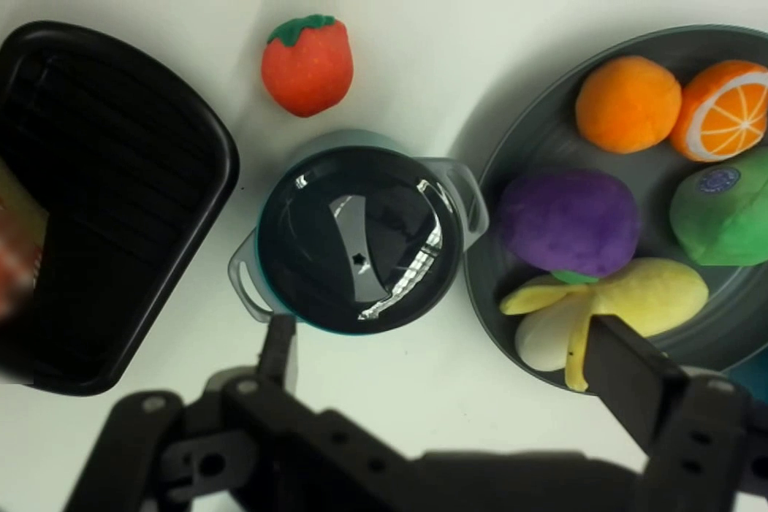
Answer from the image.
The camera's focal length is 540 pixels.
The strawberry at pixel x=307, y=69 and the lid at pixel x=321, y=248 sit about 100 mm from each other.
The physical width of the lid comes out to 112 mm.
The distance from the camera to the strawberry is 298 mm.
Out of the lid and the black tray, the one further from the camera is the black tray.
